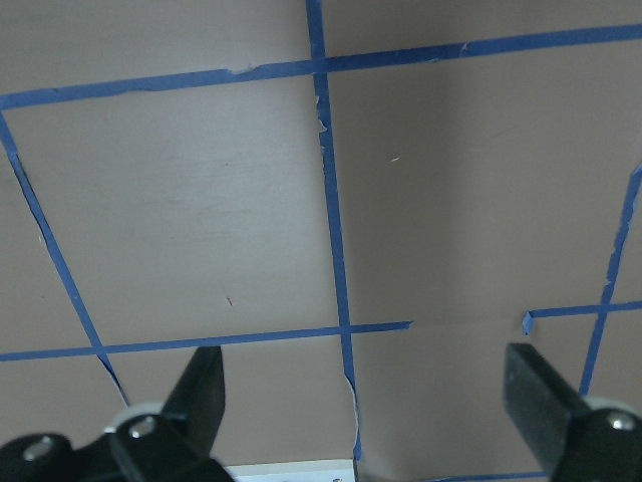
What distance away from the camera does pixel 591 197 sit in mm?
376

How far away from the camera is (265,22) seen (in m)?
0.310

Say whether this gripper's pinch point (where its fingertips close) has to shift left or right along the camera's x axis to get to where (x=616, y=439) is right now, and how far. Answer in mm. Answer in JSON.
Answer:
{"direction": "right", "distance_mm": 45}

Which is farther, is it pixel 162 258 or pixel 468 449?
pixel 468 449

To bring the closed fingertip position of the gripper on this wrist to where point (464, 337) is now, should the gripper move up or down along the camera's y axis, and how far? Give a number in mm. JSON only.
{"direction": "down", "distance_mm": 55}

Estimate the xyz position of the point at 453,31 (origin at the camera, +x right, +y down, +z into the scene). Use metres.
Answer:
(0.084, -0.139, 0.314)

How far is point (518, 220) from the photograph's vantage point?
38.5 cm

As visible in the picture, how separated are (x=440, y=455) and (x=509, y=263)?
26.2 centimetres

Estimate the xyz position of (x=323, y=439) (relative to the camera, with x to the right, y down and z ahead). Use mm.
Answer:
(-6, 222, 521)

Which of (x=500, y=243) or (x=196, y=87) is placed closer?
(x=196, y=87)

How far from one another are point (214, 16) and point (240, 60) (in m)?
0.031

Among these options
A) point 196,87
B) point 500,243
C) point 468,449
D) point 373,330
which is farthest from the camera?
point 468,449

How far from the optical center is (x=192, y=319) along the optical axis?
0.434 metres

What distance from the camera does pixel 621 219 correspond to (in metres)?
0.386

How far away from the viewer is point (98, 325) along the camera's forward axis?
43.7cm

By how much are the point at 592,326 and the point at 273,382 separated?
0.313m

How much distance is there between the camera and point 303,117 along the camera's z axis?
1.121 ft

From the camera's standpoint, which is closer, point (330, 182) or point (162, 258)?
point (330, 182)

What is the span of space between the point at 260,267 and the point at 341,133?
136mm

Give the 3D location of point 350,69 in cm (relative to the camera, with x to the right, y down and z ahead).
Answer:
(1.5, -11.8, 32.6)

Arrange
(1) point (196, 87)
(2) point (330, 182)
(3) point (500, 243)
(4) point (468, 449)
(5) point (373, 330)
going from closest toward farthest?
(1) point (196, 87), (2) point (330, 182), (3) point (500, 243), (5) point (373, 330), (4) point (468, 449)

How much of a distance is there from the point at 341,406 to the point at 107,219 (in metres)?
0.295

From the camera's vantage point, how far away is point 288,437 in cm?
51.9

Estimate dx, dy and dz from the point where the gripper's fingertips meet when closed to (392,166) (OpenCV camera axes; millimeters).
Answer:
(37, -95, 202)

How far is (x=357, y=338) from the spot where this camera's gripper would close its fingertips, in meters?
0.295

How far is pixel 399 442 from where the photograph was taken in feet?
1.720

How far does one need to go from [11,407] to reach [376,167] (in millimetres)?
459
